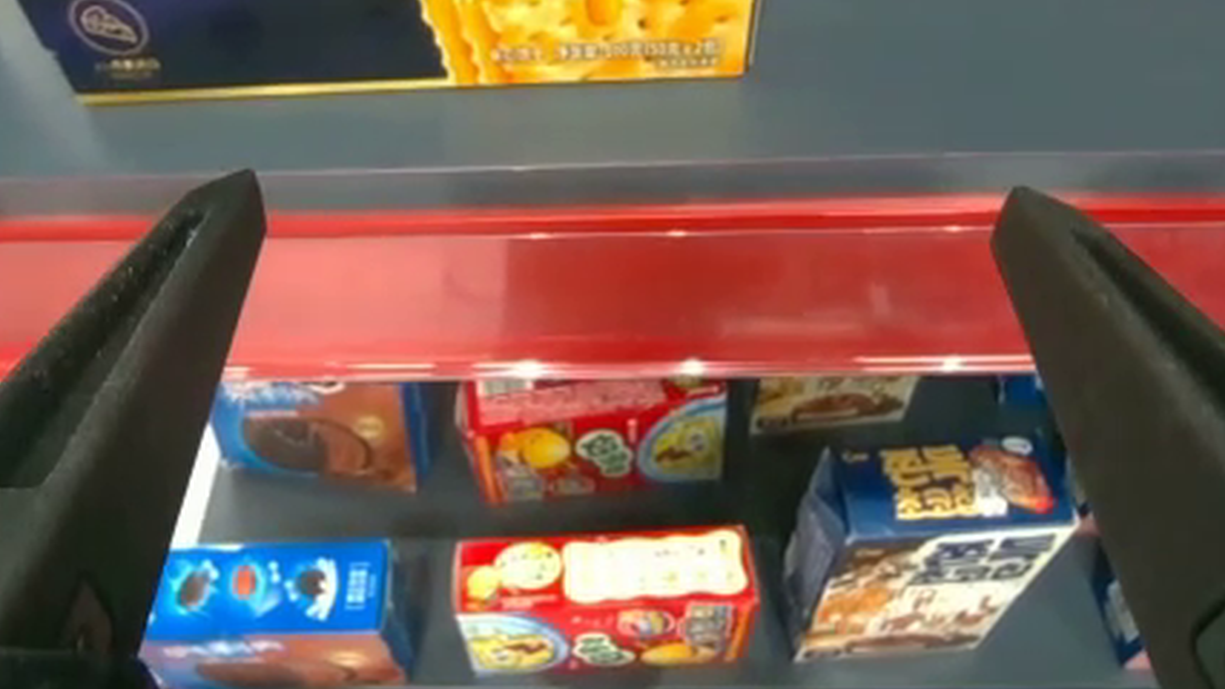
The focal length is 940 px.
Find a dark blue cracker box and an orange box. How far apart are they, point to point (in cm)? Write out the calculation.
Dark blue cracker box: pixel (276, 612), depth ≈ 45.0 cm
Orange box: pixel (626, 598), depth ≈ 45.3 cm
Difference across the image ≈ 16.9 cm
Depth difference = 45.3 - 45.0 = 0.3 cm
Total distance = sqrt(difference across the image^2 + depth difference^2) = sqrt(16.9^2 + 0.3^2) = 16.9 cm
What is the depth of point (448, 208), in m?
0.207
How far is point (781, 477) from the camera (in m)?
0.561
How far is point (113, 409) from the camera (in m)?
0.087
